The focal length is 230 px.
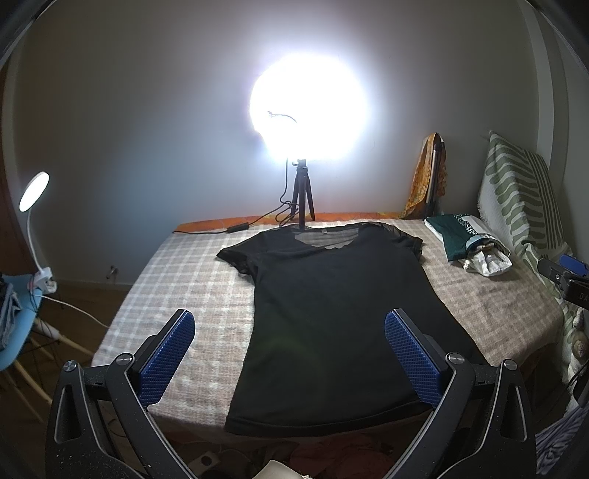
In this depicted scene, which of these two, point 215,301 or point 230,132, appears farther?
point 230,132

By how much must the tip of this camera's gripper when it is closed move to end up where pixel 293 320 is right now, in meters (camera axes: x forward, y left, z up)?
(0.248, -0.003, -0.094)

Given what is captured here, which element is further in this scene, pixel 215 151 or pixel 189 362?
pixel 215 151

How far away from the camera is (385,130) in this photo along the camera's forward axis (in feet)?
2.05

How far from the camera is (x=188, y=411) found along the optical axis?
0.777 ft

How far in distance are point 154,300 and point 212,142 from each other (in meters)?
0.49

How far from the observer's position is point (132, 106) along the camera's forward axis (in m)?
0.52

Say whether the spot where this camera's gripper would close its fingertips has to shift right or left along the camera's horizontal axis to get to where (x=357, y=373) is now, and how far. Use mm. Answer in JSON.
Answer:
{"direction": "right", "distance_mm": 98}

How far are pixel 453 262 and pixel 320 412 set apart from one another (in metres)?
0.52

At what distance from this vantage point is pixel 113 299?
33.61 inches

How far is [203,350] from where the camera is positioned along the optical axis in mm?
333

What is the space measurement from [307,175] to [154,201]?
1.822 feet

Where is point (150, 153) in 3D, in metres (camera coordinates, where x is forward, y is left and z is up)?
(0.619, 0.482, 0.317)

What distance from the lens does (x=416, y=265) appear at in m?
0.47

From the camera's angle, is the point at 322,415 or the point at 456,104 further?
the point at 456,104

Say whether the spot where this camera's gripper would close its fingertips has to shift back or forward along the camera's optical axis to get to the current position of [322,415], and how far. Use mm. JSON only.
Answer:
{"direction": "forward", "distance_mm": 103}

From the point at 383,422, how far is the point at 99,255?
124.1 cm

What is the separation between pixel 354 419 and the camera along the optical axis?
22.5 cm

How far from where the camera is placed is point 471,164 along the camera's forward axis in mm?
672

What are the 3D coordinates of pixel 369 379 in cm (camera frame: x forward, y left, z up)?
(27.5, -11.4, -19.3)

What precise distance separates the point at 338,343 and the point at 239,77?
71.5 centimetres

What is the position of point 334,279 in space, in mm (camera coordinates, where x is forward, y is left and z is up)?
(466, -89, -71)

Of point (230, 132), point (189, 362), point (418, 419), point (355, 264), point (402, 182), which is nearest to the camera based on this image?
point (418, 419)

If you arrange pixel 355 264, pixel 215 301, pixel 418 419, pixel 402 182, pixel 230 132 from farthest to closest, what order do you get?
1. pixel 402 182
2. pixel 230 132
3. pixel 355 264
4. pixel 215 301
5. pixel 418 419

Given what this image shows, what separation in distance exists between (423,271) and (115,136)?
1.05m

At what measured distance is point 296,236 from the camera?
24.75 inches

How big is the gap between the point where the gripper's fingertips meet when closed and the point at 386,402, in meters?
0.25
